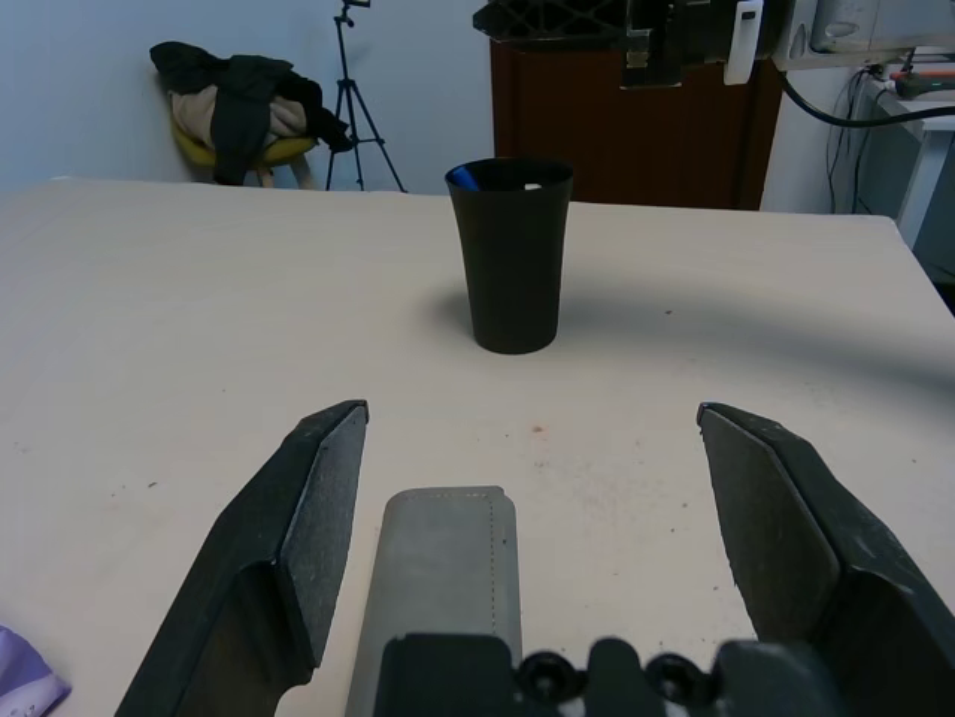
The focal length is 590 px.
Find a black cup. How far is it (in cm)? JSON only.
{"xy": [509, 202], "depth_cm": 33.7}
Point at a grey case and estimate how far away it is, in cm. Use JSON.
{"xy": [445, 560], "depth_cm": 22.8}
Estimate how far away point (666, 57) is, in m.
0.285
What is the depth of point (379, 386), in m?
0.382
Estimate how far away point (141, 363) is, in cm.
42.7
